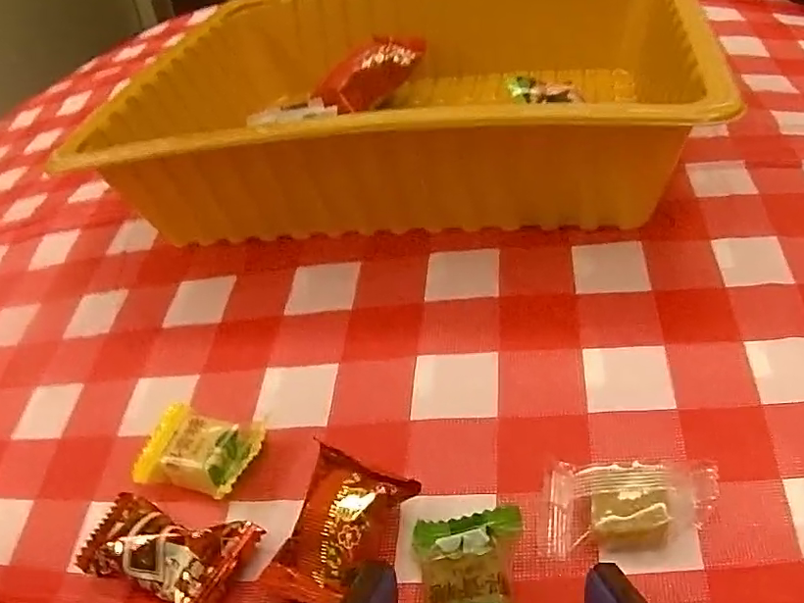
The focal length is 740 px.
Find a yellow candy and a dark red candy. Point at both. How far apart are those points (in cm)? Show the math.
Yellow candy: pixel (202, 449), depth ≈ 21.4 cm
Dark red candy: pixel (344, 535), depth ≈ 18.3 cm
Gap in the image plane ≈ 5.5 cm
Depth gap = 21.4 - 18.3 = 3.1 cm
Distance = √(gap in the image plane² + depth gap²) = √(5.5² + 3.1²) = 6.3 cm
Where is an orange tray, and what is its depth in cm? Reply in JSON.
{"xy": [413, 187], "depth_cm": 26.5}
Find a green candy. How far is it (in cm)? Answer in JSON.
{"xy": [472, 589], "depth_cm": 16.6}
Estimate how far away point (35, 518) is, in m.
0.217
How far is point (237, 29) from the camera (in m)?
0.380
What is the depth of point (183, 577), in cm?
18.0
